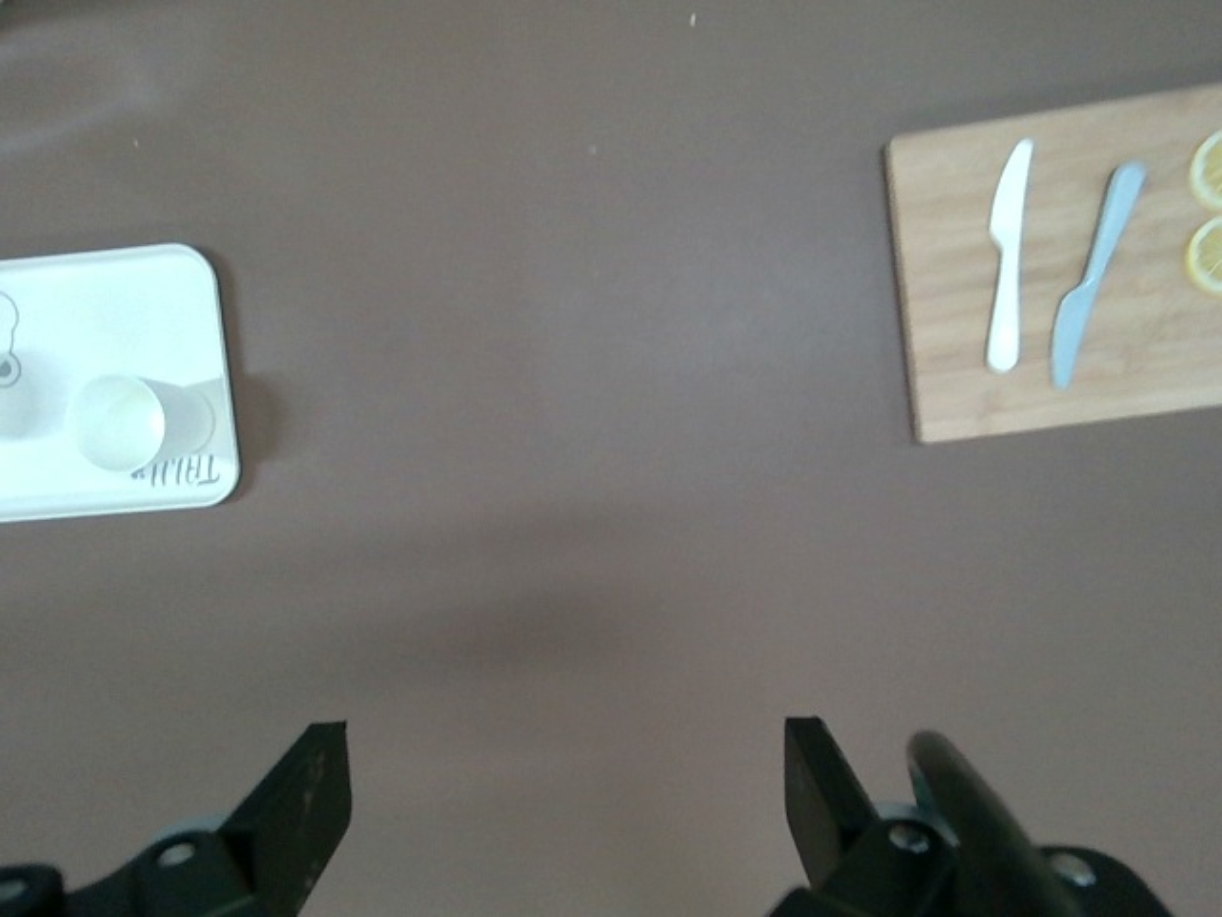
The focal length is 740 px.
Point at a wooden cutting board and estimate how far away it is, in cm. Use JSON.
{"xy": [1152, 344], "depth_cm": 57.4}
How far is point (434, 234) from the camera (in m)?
0.605
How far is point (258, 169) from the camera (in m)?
0.608
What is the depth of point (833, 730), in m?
0.624
